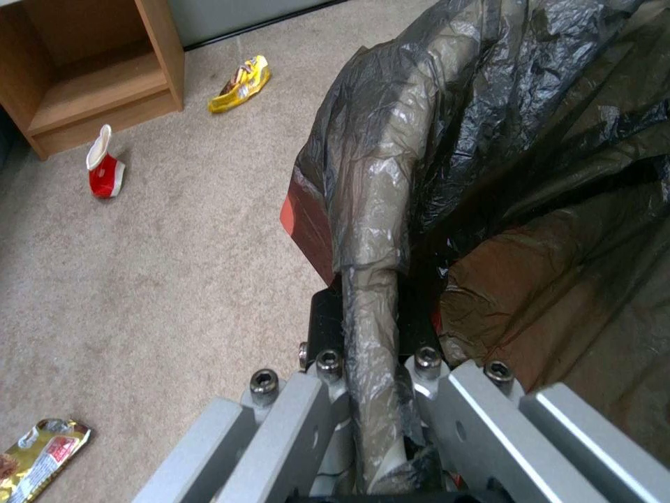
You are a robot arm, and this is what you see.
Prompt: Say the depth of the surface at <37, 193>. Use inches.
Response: Around 31.5 in.

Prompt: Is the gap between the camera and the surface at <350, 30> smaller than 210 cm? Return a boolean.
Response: True

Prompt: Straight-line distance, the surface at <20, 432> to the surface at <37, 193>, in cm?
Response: Around 48.2 cm.

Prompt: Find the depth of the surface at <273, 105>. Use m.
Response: Around 0.867 m.

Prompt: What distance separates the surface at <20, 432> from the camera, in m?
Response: Around 0.512 m.

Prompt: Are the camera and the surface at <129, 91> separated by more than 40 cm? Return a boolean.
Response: True

